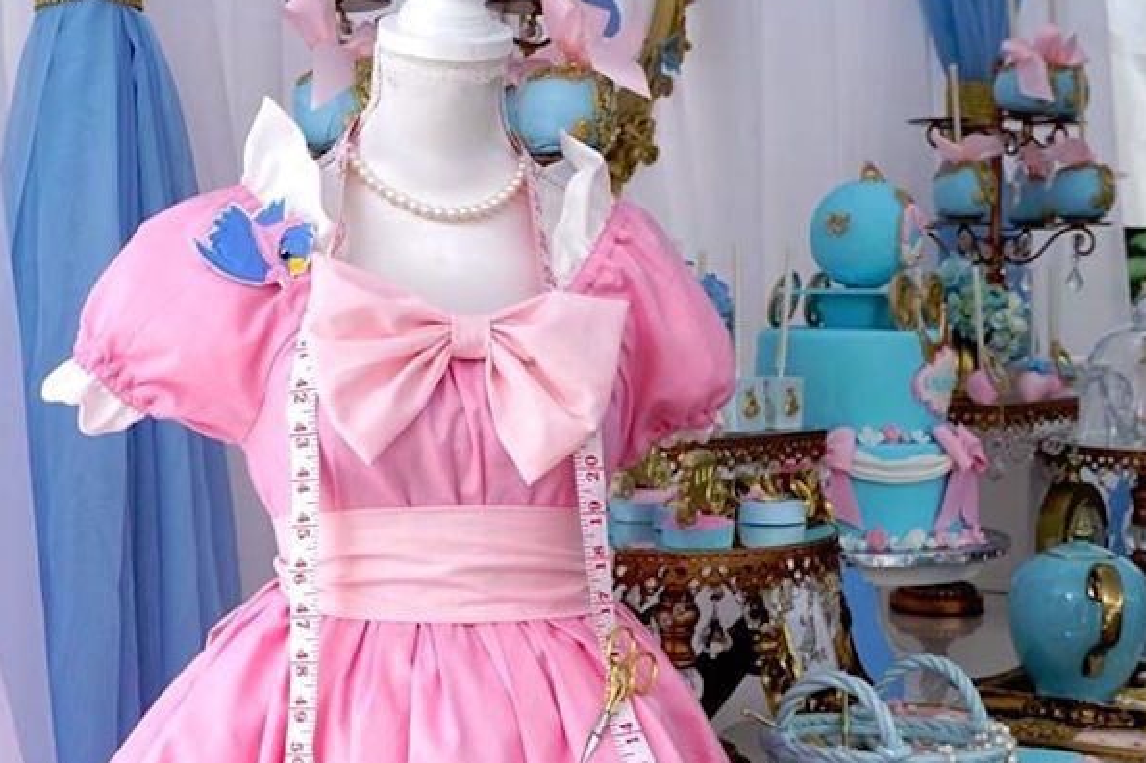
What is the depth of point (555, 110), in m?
1.358
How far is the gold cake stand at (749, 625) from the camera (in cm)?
160.6
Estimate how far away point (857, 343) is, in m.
1.896
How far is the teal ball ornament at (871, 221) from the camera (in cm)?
192.2
